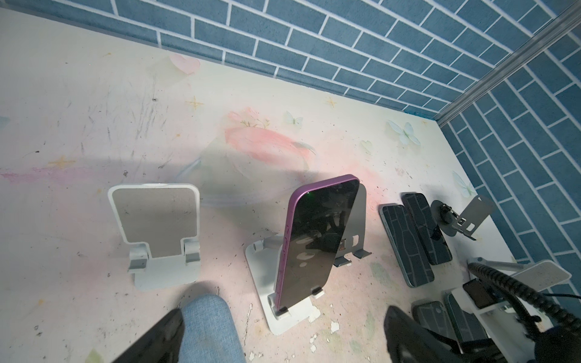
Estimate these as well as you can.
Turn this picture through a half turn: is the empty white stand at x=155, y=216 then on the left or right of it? right
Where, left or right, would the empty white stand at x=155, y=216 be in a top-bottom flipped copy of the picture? left
